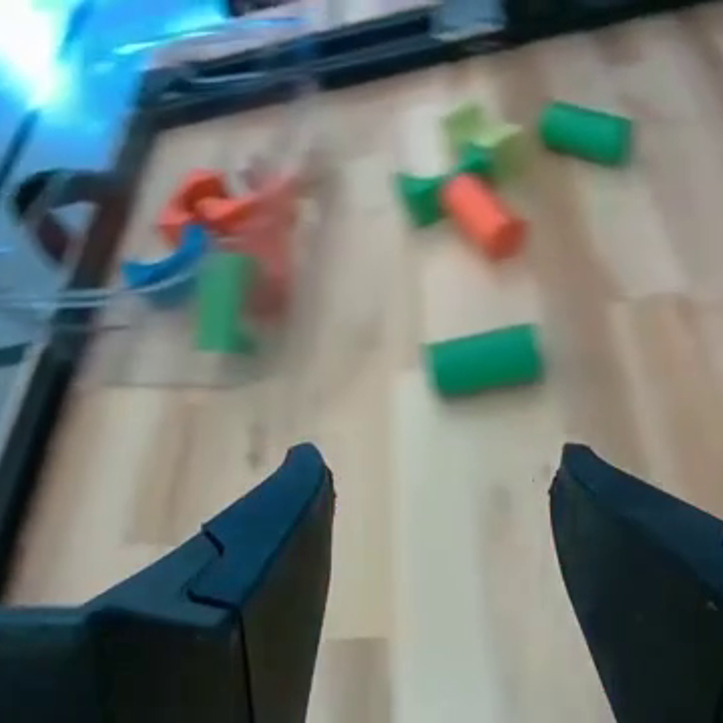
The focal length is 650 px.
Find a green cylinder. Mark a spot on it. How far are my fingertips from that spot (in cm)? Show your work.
Where the fingertips would meet: at (440, 481), depth ≈ 11.0 cm
Green cylinder: at (491, 360), depth ≈ 34.7 cm
Forward = object depth - fingertip depth = 34.7 - 11.0 = 23.7 cm
Right of the fingertips ≈ 4.9 cm
Down from the fingertips ≈ -2.3 cm
Straight-line distance = sqrt(forward^2 + right^2 + down^2) = sqrt(23.7^2 + 4.9^2 + (-2.3)^2) = 24.3 cm
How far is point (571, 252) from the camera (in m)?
0.407
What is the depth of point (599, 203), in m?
0.425
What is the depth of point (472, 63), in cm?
55.3
